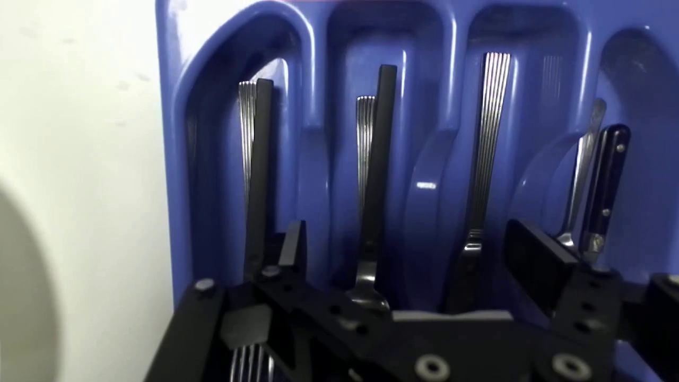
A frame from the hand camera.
(1) real length of the black handle at (614, 138)? Measure in centimeters.
Solution: 7.9 cm
(2) hey which is further back, the black handle at (614, 138) or the blue plastic cutlery tray
Solution: the black handle
(3) What is the true 3D distance from the blue plastic cutlery tray at (592, 48) to the black handle at (614, 138)? Measure in centimeters.
Solution: 6.9 cm
